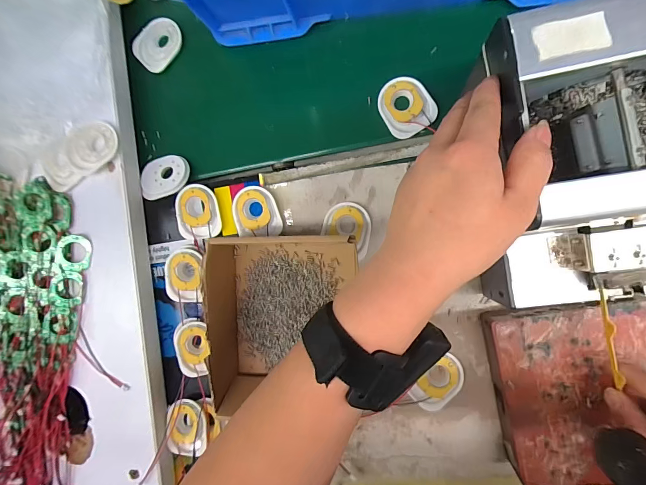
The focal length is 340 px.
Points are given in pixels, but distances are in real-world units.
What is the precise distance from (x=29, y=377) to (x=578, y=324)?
1.739 ft

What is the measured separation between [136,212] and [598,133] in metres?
0.403

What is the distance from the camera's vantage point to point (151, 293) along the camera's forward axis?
1.227 feet

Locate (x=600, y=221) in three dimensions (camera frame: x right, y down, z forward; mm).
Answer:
(194, -14, 239)

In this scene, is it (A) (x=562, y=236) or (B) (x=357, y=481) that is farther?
(B) (x=357, y=481)

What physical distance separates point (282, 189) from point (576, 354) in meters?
0.299

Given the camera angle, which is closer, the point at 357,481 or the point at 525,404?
the point at 525,404

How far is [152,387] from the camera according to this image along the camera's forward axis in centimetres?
36.3

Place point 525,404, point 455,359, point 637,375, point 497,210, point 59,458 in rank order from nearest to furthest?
1. point 497,210
2. point 637,375
3. point 525,404
4. point 455,359
5. point 59,458

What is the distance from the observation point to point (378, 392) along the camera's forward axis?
0.188 meters

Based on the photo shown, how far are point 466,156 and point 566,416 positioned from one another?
0.827ft

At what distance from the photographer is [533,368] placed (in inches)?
11.25

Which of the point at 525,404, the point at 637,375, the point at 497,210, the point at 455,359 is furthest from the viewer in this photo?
the point at 455,359

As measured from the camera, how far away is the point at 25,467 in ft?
1.228

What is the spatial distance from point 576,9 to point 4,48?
0.498m

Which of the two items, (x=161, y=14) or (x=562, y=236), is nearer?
(x=562, y=236)

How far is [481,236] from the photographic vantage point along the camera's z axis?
16.7 centimetres

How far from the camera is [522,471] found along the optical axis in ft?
0.944

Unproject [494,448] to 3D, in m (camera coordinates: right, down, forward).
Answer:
(0.166, 0.200, 0.331)

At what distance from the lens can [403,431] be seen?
34.6 centimetres

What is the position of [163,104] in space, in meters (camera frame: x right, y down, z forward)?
(-0.185, -0.160, 0.396)

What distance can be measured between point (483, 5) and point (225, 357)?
42.5 cm

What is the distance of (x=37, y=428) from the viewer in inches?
14.34
